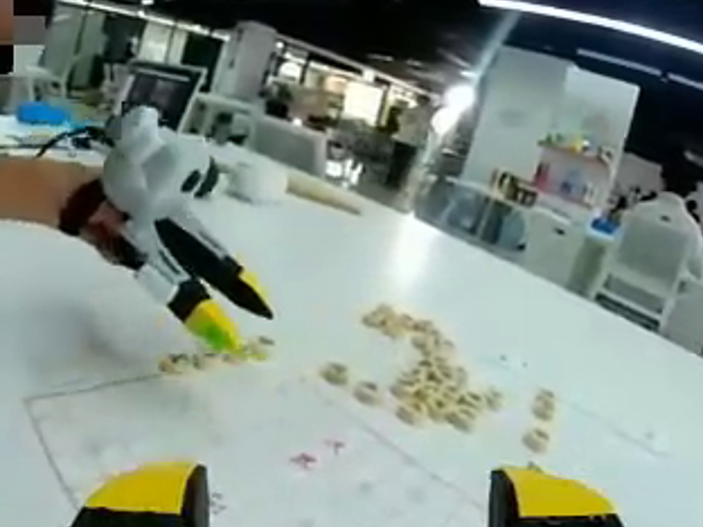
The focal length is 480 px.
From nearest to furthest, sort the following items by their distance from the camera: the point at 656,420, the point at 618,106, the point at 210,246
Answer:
1. the point at 210,246
2. the point at 656,420
3. the point at 618,106

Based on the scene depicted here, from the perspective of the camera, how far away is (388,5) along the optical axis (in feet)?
15.229

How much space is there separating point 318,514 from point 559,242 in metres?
3.697

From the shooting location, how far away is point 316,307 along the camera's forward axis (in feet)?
2.039

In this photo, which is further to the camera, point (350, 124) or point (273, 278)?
point (350, 124)

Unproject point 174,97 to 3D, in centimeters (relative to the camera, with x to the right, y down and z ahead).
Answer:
(-34.0, -31.7, 82.5)

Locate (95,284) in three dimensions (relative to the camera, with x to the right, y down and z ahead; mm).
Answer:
(-296, 26, 492)

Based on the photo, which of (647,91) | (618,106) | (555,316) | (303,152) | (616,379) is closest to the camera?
(616,379)

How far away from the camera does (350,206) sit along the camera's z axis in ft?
4.304

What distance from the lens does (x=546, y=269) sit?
3.644 m

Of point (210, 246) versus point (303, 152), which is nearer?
point (210, 246)

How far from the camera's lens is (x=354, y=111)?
4.997 metres

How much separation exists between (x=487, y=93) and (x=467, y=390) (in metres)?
4.662

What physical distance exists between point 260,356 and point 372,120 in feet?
15.806

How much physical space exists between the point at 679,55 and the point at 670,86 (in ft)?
2.455

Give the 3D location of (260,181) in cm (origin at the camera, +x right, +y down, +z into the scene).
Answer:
(-20.7, -18.6, 104.8)

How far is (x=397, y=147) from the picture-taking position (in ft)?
15.718

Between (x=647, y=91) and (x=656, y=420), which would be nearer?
(x=656, y=420)

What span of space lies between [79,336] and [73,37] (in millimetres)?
5536

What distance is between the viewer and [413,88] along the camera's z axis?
480.4 centimetres

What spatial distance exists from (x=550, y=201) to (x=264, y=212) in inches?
137.62

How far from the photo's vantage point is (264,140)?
181.0cm

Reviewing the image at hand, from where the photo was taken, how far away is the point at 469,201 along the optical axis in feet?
13.931
